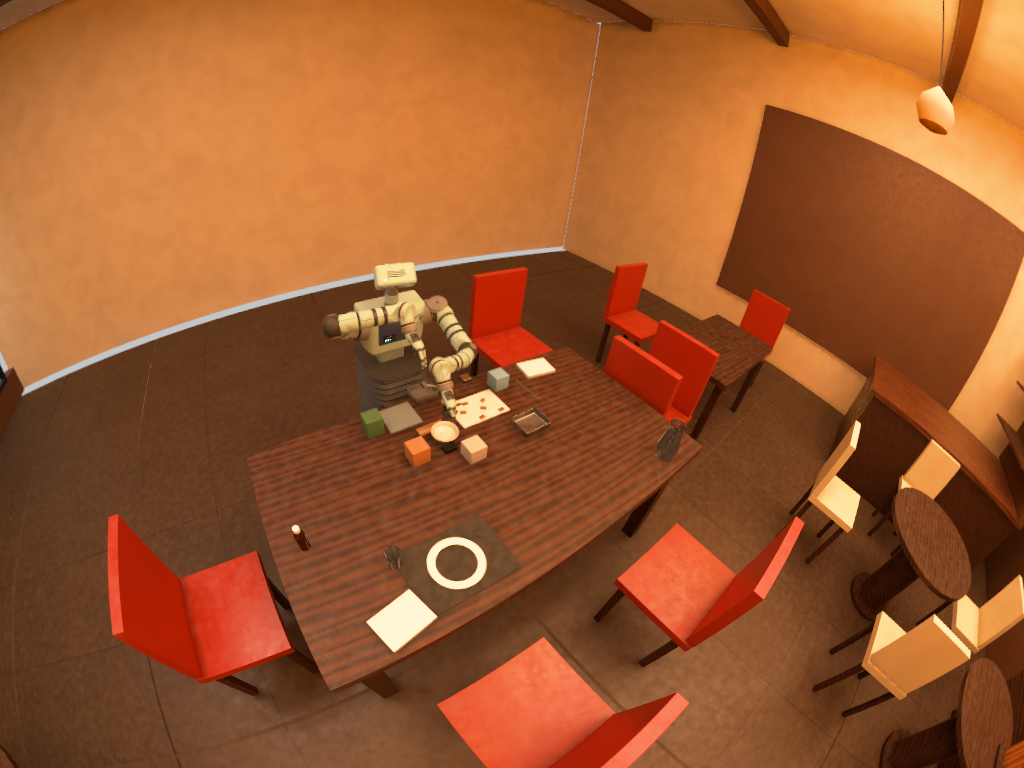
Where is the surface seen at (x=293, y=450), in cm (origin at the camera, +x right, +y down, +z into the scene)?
(-93.6, 28.5, 147.7)

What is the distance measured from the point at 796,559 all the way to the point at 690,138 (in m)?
5.127

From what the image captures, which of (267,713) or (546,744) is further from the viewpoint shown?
(267,713)

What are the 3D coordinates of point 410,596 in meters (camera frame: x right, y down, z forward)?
(-0.317, 0.664, 1.067)

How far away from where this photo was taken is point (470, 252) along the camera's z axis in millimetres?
5833

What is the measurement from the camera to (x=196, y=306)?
3.583 meters

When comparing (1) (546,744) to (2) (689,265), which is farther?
(2) (689,265)

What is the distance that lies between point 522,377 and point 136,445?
3149 mm

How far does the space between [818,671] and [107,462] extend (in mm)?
5288

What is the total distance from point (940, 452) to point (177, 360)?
7.171 m

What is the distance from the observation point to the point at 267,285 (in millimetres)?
4110

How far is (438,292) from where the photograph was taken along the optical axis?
4.693m

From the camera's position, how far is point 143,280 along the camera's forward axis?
294.1 centimetres

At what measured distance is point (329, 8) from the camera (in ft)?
8.285

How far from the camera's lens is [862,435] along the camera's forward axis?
2530 millimetres

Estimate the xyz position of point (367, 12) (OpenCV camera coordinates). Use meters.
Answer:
(-1.657, -4.259, 2.796)

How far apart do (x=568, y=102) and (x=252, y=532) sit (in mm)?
6842

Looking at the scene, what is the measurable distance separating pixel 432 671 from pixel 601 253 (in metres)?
6.230

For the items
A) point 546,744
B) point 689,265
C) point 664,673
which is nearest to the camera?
point 546,744

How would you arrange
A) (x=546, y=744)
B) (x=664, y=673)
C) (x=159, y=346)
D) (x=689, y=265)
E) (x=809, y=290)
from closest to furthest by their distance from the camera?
1. (x=546, y=744)
2. (x=664, y=673)
3. (x=159, y=346)
4. (x=809, y=290)
5. (x=689, y=265)

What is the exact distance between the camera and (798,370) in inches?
161.97

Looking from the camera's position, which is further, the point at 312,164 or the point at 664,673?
the point at 312,164

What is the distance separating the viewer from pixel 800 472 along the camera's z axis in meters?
2.822
